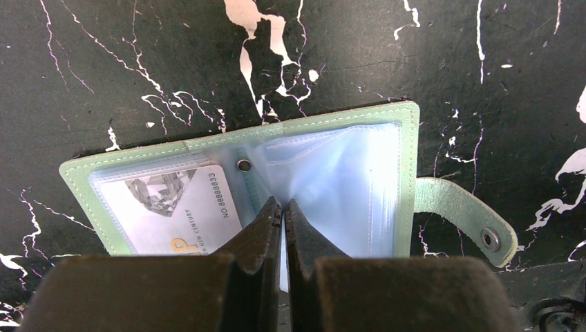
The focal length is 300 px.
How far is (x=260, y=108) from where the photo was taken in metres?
0.126

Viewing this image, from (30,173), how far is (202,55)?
10.1 centimetres

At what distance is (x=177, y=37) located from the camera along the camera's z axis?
0.110 meters

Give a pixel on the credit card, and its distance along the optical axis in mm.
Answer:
(173,208), 146 mm

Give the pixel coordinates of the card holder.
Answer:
(410, 159)

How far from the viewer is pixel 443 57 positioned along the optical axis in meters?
0.118

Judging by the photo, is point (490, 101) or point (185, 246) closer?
point (490, 101)

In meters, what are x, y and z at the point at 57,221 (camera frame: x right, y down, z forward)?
(-0.119, 0.027, 0.153)

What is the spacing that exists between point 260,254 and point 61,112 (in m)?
0.107

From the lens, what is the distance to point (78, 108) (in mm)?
123

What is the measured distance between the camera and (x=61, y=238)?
159mm

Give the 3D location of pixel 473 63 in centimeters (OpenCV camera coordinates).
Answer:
(7.5, -4.3, 12.0)

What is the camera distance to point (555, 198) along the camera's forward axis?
15.9 cm

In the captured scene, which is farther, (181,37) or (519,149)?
(519,149)

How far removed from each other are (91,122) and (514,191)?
0.207 meters

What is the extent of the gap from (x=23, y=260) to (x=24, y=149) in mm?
76

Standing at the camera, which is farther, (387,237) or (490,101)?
(387,237)

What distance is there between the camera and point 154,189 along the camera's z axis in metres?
0.141

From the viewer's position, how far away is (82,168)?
136 millimetres
